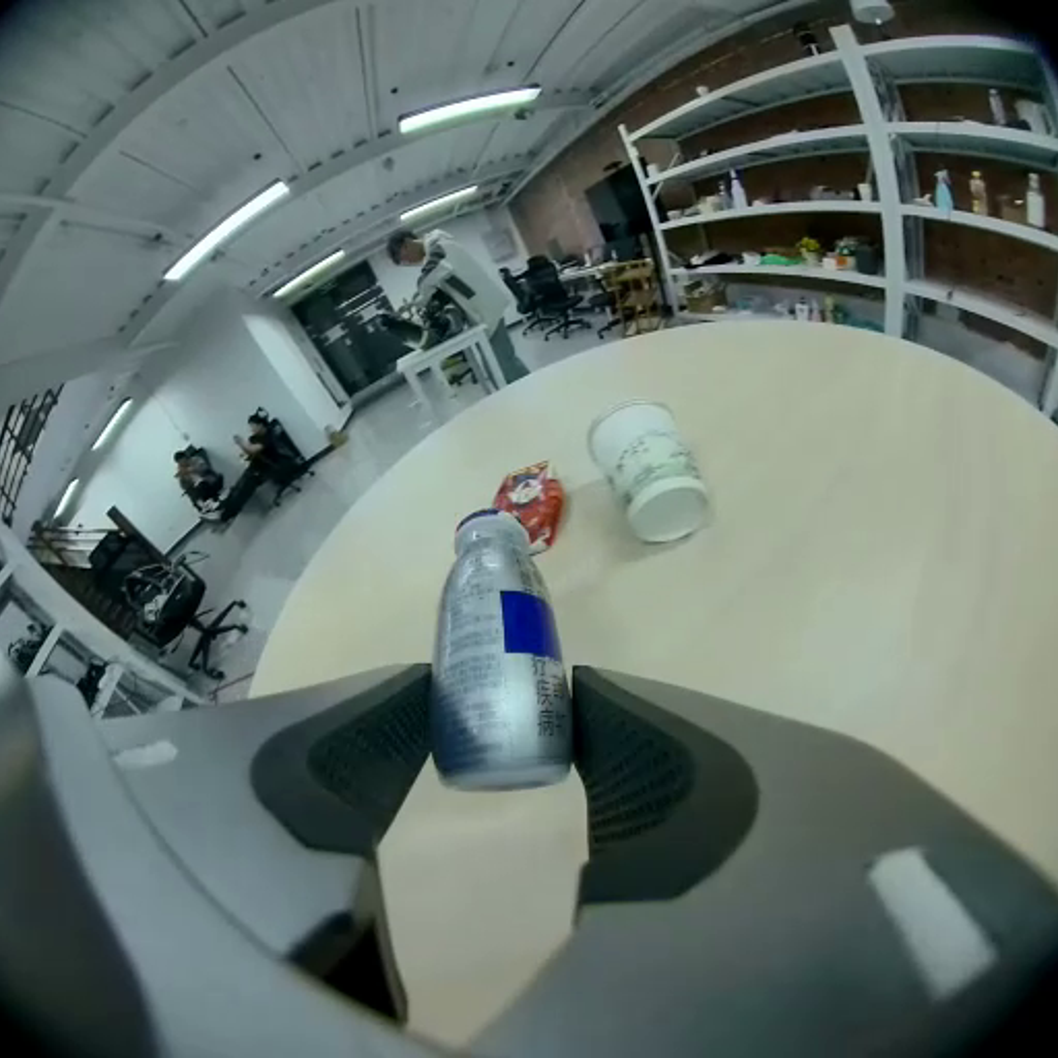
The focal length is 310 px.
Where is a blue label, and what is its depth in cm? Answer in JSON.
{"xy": [527, 625], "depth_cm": 9.1}
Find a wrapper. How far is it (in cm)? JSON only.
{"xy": [527, 503], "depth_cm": 26.8}
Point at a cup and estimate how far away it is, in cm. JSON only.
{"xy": [647, 470], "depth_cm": 18.7}
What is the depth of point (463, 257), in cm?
155.6
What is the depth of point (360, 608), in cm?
29.0
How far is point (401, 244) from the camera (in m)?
1.521
